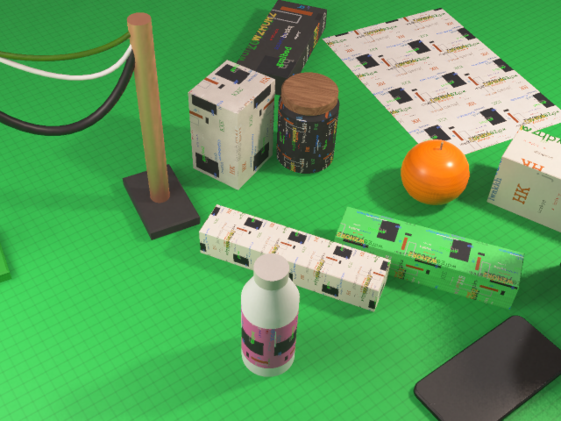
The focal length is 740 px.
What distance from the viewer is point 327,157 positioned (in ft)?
2.90

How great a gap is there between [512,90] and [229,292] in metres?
0.51

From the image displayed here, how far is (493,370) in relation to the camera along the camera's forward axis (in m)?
0.71

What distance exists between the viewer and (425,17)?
1144 millimetres

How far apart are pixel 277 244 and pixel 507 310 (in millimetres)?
244

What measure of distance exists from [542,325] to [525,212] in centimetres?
15.0

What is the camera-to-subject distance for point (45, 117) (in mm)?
955

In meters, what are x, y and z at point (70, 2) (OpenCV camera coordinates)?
(-0.329, -0.326, 1.149)

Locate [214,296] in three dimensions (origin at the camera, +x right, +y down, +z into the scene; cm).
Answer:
(-6.9, 9.0, 76.6)

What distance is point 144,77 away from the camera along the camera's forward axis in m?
0.71

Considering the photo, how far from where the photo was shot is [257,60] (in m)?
1.00

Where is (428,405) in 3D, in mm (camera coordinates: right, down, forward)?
(135, 178, 681)

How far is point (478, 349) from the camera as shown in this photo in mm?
724

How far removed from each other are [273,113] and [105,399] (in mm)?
377

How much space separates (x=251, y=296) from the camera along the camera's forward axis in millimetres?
637

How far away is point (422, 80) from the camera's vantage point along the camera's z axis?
40.71 inches

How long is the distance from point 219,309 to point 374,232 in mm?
181
